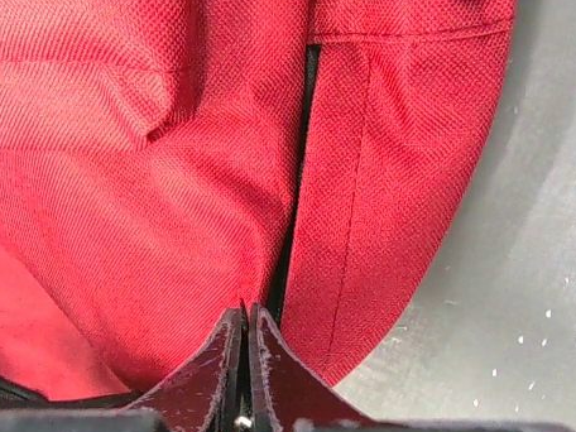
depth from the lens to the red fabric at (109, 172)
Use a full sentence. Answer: Looking through the camera, the red fabric at (109, 172) is about 17.6 centimetres away.
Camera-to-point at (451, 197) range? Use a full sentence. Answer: The photo places the point at (451, 197) at a depth of 15.6 centimetres.
